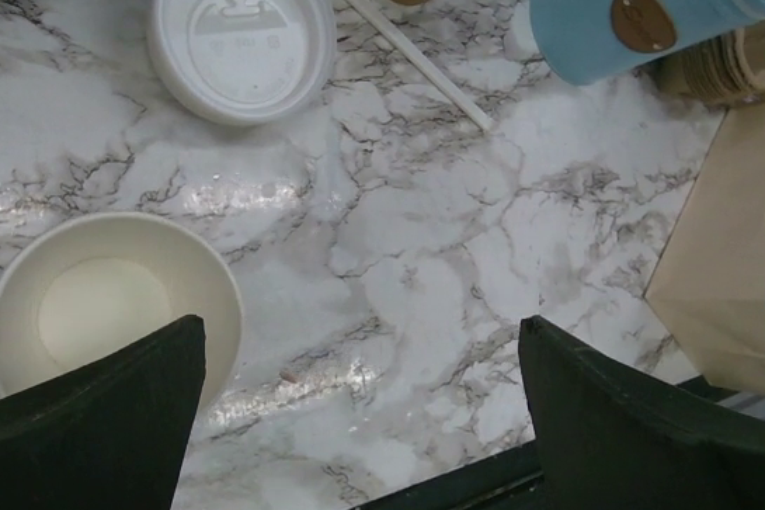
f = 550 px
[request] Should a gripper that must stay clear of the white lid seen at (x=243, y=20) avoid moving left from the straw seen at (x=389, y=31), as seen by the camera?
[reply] Yes
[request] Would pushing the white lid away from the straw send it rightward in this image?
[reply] No
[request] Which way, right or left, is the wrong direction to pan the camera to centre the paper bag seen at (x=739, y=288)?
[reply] Left
